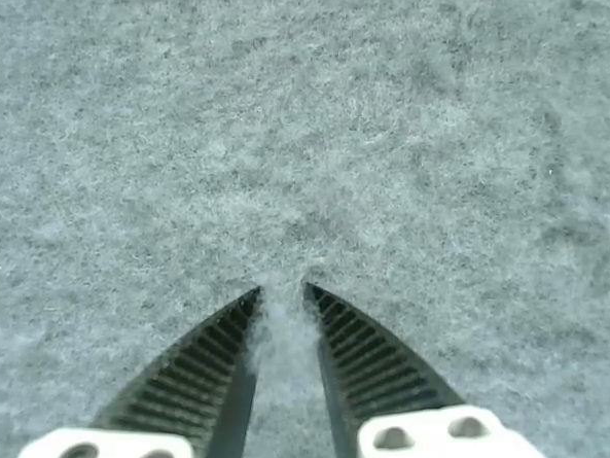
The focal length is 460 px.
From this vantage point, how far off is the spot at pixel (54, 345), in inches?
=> 6in
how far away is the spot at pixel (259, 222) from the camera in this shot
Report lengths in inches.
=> 6in
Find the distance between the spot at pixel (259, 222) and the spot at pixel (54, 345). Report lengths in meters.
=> 0.08m
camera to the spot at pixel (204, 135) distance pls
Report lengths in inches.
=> 7in
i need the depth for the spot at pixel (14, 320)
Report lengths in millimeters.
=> 156mm
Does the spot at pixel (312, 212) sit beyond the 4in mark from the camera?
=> Yep
